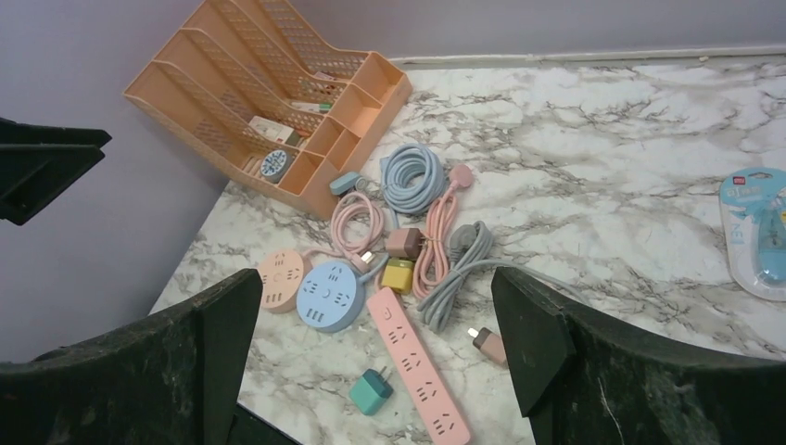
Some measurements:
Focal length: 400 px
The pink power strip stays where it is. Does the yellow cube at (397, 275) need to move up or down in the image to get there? Down
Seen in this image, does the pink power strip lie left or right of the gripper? Right
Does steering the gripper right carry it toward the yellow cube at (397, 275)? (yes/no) Yes
